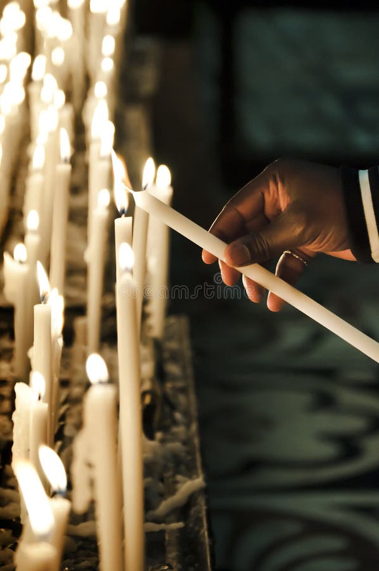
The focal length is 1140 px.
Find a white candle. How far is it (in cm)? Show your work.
Location: (141, 238)
Edge pixels: (138, 330), (148, 158)
Apparent size = √((148 − 138)² + (330 − 158)²) = 172 px
Physical size ≈ 15.1 cm
Depth = focal length × physical size / apparent size = 1140 × 15.1 / 172 = 100.1 cm
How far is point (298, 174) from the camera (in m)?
1.214
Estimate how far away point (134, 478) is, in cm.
82.7
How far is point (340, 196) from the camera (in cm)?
119.8
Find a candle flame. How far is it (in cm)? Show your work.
Location: (34, 498)
Edge pixels: (21, 460), (47, 535)
Apparent size = √((47 − 21)² + (535 − 460)²) = 79 px
Physical size ≈ 5.1 cm
Depth = focal length × physical size / apparent size = 1140 × 5.1 / 79 = 73.6 cm
